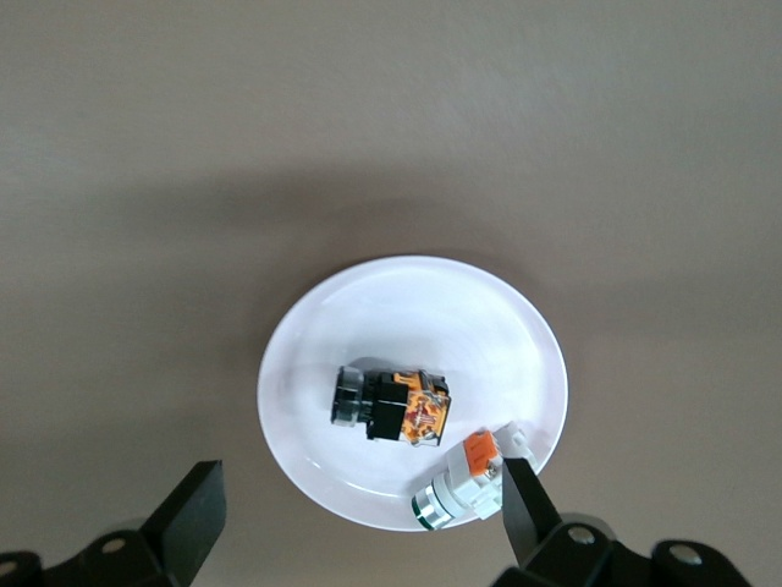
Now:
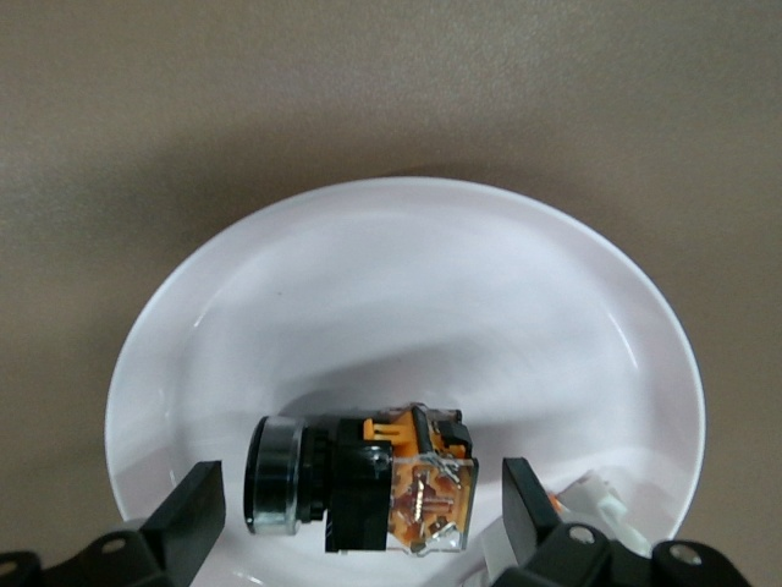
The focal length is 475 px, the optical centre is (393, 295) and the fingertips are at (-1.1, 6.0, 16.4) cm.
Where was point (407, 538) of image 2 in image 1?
[410, 436]
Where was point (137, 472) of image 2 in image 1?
[269, 383]
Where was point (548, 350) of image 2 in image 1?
[492, 348]
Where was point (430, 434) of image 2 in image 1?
[428, 384]
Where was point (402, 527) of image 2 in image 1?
[408, 429]
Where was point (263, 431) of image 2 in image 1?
[343, 372]
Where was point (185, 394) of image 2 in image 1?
[300, 349]
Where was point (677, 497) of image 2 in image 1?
[553, 435]
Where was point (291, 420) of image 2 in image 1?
[357, 369]
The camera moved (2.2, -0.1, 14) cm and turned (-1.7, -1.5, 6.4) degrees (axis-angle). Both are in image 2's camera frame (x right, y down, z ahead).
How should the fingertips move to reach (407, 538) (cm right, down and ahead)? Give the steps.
In image 1: (410, 436)
Lens distortion: small
Corrected for the turn = (410, 436) rotated by (1.7, 1.5, -6.4) degrees = (437, 418)
Disparity in y = 418 - 538 = -120 px
Pixels from centre = 418 - 295 = 123 px
Depth = (focal length × move down - pixels from centre × move ahead) / disparity = (475 × (-0.1) - 123 × 14) / (-120) = (-47.5 - 1722) / (-120) = -1769.5 / (-120) = 14.7 cm
Right of the camera = (x - centre x) × depth / focal length = (407 - 393) × 14.7 / 475 = 0.4 cm
Down from the camera = (y - centre y) × depth / focal length = (538 - 295) × 14.7 / 475 = 7.5 cm
From the fingertips = (right, down, depth) - fingertips = (0.4, 7.5, 14.7) - (-1.1, 6.0, 16.4) = (1.5, 1.5, -1.7) cm
Between the fingers? maybe
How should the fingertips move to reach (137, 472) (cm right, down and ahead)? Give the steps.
In image 1: (269, 383)
Lens distortion: small
Corrected for the turn = (269, 383) rotated by (1.7, 1.5, -6.4) degrees = (292, 380)
Disparity in x = 292 - 137 = 155 px
Pixels from centre = 292 - 393 = -101 px
Depth = (focal length × move right - pixels from centre × move ahead) / disparity = (475 × 2.2 - (-101) × 14) / 155 = (1045 - (-1414)) / 155 = 2459 / 155 = 15.9 cm
Right of the camera = (x - centre x) × depth / focal length = (137 - 393) × 15.9 / 475 = -8.6 cm
Down from the camera = (y - centre y) × depth / focal length = (472 - 295) × 15.9 / 475 = 5.9 cm
From the fingertips = (right, down, depth) - fingertips = (-8.6, 5.9, 15.9) - (-1.1, 6.0, 16.4) = (-7.5, -0.1, -0.5) cm
Between the fingers? no
